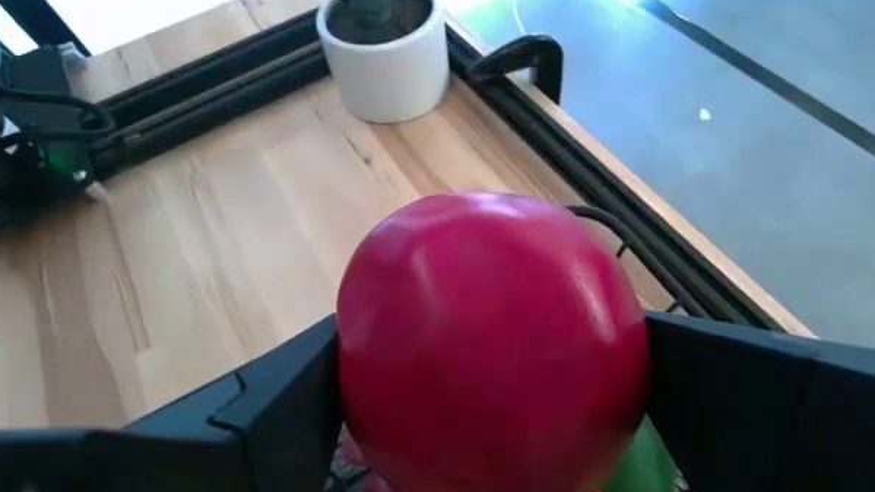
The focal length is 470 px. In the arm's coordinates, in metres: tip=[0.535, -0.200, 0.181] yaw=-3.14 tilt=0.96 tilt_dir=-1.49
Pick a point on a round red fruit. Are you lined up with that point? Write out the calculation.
Round red fruit: at (488, 336)
Going straight down, the gripper lands at: (487, 329)
Error right in the picture ≈ 0.001 m
Error up in the picture ≈ -0.015 m
Picture right, in the arm's axes = (cos(yaw), sin(yaw)) = (cos(-3.14), sin(-3.14)) = (-1.000, -0.002)
Picture up, in the arm's axes = (-sin(yaw), cos(yaw)) = (0.002, -1.000)
Move = error right × picture right + error up × picture up = 0.001 × (-1.000, -0.002) + (-0.015) × (0.002, -1.000) = (-0.001, 0.015) m
New position = tip + move = (0.535, -0.200) + (-0.001, 0.015) = (0.534, -0.185) m
Length of the move = √((-0.001)² + 0.015²) = 0.015 m
Lined up (within 0.02 m)? 0.015 < 0.02, so yes
